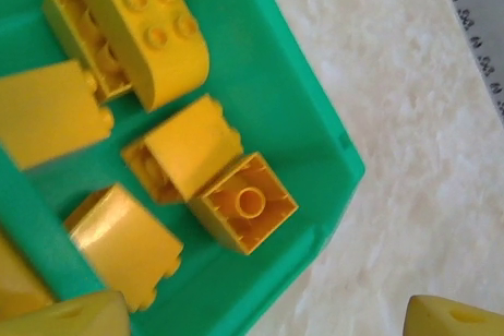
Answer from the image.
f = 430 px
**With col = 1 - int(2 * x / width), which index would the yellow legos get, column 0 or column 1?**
Column 1.

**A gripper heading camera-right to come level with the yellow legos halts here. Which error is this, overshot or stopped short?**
Overshot.

